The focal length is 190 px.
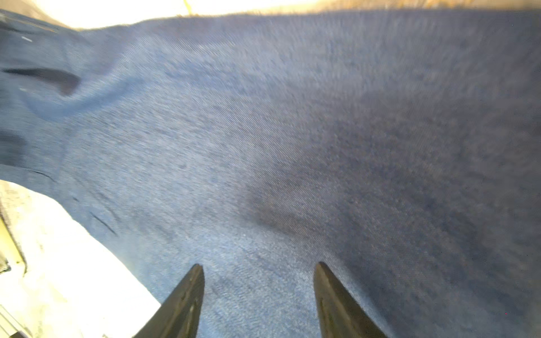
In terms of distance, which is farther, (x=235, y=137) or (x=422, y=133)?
(x=235, y=137)

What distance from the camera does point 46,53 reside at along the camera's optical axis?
0.202 meters

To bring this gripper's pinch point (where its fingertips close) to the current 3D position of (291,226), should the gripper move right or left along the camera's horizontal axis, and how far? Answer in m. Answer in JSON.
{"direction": "right", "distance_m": 0.020}

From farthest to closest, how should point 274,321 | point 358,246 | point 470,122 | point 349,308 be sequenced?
point 274,321
point 358,246
point 470,122
point 349,308

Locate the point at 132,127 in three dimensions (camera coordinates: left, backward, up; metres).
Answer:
(0.107, -0.160, 0.031)

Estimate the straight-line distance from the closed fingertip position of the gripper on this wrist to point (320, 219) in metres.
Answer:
0.046

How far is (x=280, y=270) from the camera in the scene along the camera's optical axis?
0.127 metres

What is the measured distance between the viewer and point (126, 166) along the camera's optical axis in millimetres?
169

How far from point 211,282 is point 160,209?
68mm

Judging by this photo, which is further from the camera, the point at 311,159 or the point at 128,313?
the point at 128,313

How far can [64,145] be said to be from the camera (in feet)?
0.684

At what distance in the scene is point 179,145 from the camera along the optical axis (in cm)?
14.2

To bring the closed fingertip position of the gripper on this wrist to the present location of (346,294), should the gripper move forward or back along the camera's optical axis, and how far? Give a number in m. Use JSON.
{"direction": "back", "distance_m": 0.025}

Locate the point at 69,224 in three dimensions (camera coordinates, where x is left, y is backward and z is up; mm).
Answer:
(229, -227, -66)

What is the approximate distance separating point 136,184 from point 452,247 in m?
0.217

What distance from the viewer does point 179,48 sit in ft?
0.442

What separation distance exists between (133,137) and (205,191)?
8.1 cm

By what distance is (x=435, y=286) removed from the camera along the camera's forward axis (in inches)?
3.72

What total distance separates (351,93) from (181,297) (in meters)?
0.117

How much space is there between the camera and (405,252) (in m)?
0.099

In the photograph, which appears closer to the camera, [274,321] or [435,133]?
[435,133]

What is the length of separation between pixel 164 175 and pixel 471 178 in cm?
18.5

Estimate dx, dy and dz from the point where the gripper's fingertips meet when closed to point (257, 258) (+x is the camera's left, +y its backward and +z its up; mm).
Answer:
(2, -37, -9)

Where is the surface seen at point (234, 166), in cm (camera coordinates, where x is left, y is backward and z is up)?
(1.7, -13.0, 0.0)

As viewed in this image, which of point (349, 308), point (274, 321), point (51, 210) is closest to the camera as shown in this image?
point (349, 308)

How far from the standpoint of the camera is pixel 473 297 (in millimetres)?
89

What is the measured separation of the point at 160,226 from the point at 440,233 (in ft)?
0.611
